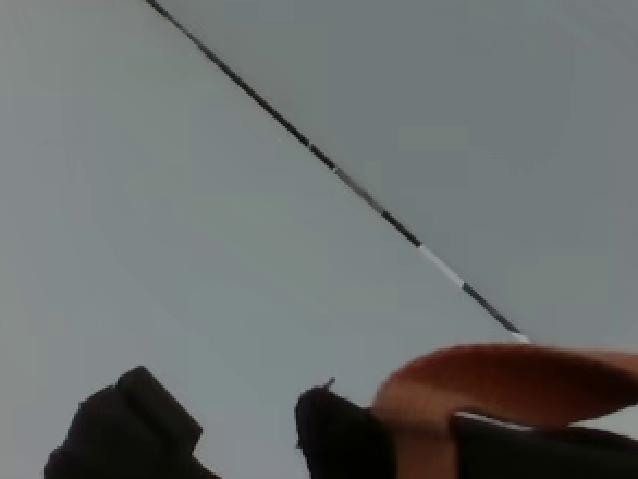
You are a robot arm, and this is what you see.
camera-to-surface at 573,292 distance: 0.812 m
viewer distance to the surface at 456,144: 0.763 m
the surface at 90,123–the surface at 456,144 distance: 0.244 m
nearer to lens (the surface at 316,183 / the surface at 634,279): the surface at 634,279
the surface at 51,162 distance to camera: 0.839 m
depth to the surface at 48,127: 0.842 m
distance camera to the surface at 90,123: 0.850 m
